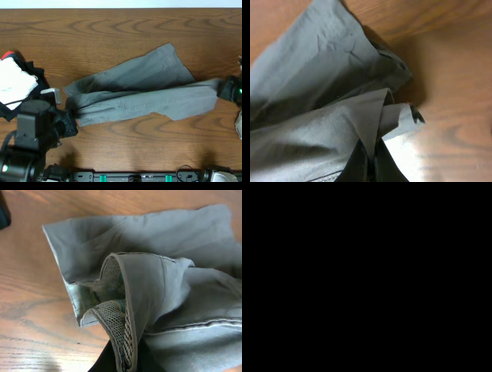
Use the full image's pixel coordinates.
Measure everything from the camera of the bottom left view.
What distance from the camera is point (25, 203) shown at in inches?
12.40

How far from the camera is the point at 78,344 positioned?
30.4 cm

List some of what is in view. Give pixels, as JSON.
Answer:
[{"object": "mesh-lined waistband", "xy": [125, 316]}]

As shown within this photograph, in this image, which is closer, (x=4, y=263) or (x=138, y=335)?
(x=138, y=335)

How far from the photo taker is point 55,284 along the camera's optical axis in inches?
12.15

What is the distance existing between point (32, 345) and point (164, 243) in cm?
34.9

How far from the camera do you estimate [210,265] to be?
17.19 inches

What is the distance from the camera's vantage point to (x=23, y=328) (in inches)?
11.08

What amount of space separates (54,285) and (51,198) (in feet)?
0.581

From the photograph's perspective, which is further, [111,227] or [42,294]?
[111,227]

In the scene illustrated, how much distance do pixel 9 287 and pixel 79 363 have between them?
18.2cm

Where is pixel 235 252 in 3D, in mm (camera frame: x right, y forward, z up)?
(344, 476, 85)

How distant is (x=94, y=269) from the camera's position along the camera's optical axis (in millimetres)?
332

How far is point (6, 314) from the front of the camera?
27.7 cm

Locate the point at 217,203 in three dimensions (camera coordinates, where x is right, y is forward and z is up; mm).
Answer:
(297, 487, 235)

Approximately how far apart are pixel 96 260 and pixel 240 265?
43.0 cm

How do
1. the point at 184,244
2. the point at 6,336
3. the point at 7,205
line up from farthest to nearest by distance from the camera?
1. the point at 184,244
2. the point at 7,205
3. the point at 6,336

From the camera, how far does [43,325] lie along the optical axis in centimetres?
29.2
